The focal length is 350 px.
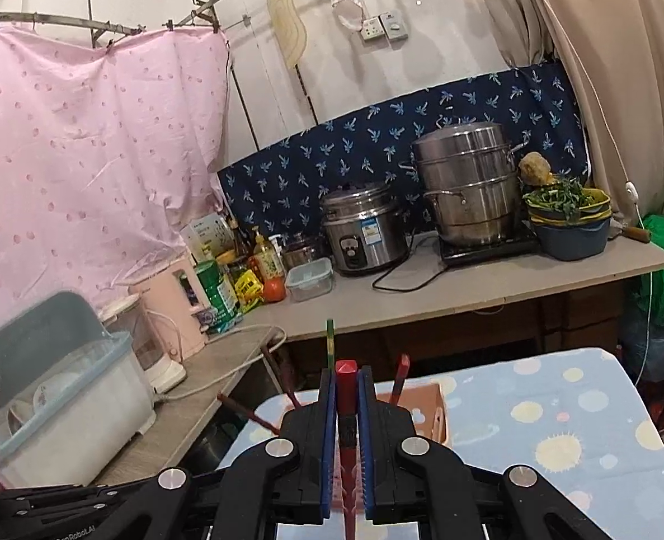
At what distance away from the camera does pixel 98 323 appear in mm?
617

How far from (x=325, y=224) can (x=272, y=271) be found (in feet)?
0.98

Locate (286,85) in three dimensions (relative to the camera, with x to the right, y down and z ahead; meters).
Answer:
(-0.197, -0.782, 1.314)

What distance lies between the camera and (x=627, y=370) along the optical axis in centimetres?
81.2

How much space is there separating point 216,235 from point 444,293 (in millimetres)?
958

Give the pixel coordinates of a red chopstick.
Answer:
(348, 478)

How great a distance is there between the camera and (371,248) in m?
1.05

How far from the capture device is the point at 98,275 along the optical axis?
0.81 meters

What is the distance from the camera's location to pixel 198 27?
1129mm

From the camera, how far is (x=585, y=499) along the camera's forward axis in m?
0.24

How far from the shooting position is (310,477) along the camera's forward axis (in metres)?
0.07

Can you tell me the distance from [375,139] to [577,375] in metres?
1.03

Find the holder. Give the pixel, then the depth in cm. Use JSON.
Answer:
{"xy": [423, 411], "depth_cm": 35.6}

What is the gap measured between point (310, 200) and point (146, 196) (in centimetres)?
63.6

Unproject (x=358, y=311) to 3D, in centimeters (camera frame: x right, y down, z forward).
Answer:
(6.7, 10.3, 86.5)

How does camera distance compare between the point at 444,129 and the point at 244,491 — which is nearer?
the point at 244,491

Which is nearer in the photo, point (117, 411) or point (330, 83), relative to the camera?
point (117, 411)

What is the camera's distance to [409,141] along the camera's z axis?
3.853 feet

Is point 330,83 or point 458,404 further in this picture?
point 330,83
